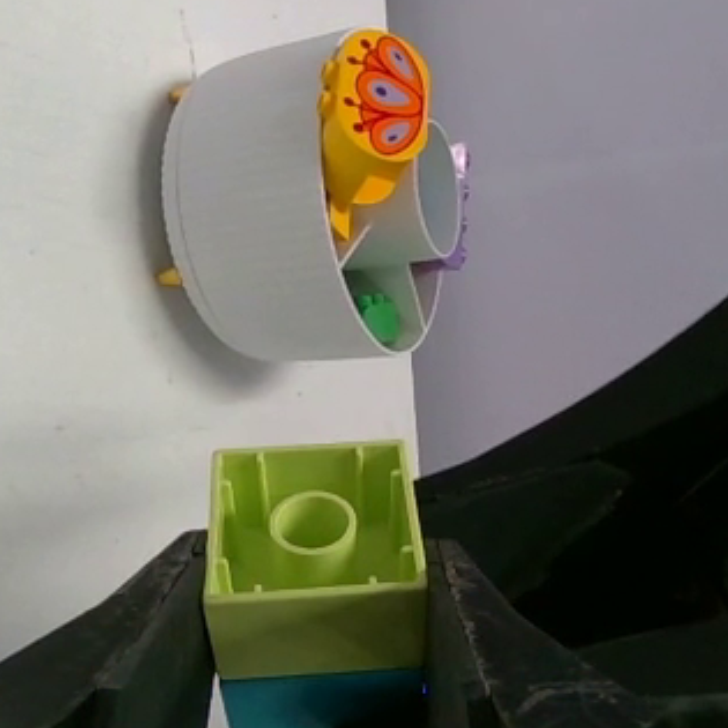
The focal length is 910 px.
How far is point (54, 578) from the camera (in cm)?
35.1
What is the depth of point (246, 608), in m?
0.128
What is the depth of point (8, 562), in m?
0.330
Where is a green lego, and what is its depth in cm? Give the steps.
Location: (317, 576)
Edges: (306, 446), (320, 674)
Size in the image = √((320 − 306)² + (674 − 446)²) = 228 px
Real size ≈ 3.6 cm
Depth = focal length × real size ÷ size in the image = 910 × 3.6 ÷ 228 = 14.4 cm
